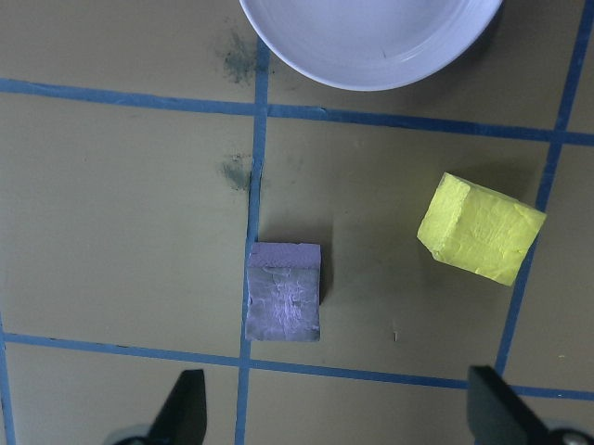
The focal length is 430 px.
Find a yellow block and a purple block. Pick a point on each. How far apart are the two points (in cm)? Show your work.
Yellow block: at (481, 228), depth ~ 30.8 cm
Purple block: at (284, 291), depth ~ 32.8 cm
Gap in the image plane ~ 15.0 cm
Depth gap = 32.8 - 30.8 = 2.0 cm
Distance = sqrt(gap in the image plane**2 + depth gap**2) = sqrt(15.0**2 + 2.0**2) = 15.1 cm
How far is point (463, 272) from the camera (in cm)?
38.0
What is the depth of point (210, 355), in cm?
41.3
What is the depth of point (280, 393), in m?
0.422
